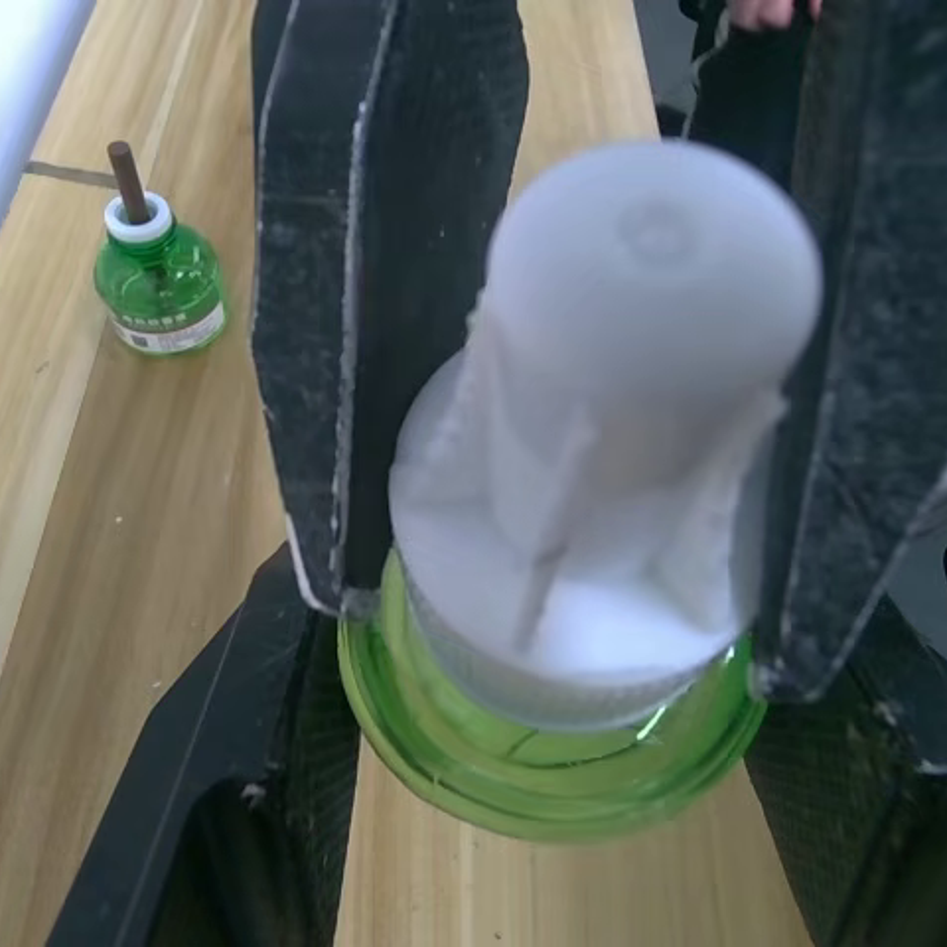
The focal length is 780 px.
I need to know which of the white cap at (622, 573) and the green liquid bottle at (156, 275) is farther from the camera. The green liquid bottle
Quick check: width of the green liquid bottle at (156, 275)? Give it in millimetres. 42 mm
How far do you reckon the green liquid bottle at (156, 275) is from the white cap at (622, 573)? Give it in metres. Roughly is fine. 0.26 m
